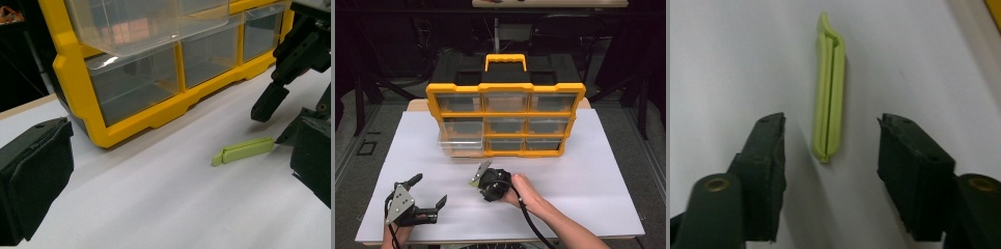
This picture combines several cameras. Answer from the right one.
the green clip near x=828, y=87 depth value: 12.5 centimeters.
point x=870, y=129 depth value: 13.7 centimeters.
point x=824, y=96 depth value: 12.4 centimeters.
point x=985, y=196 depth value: 6.8 centimeters.
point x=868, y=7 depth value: 15.1 centimeters.
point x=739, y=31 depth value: 13.2 centimeters.
